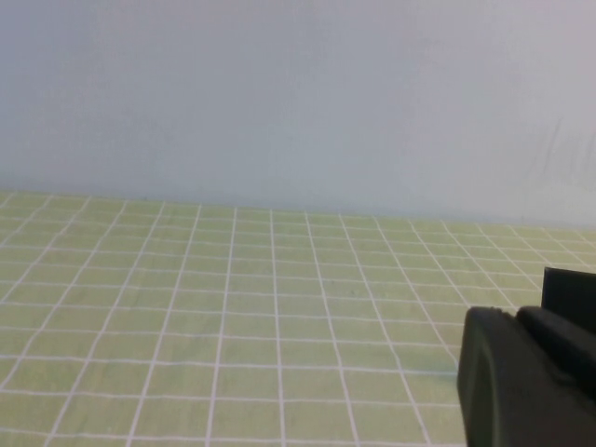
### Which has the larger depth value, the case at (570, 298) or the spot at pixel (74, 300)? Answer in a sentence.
I think the spot at pixel (74, 300).

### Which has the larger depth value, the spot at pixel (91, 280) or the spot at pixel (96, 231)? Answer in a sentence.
I think the spot at pixel (96, 231).

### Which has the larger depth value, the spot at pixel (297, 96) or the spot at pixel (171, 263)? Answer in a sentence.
I think the spot at pixel (297, 96).

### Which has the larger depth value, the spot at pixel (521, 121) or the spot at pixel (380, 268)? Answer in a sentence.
I think the spot at pixel (521, 121).

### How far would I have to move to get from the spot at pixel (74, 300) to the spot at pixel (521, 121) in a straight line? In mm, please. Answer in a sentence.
They're about 597 millimeters apart.

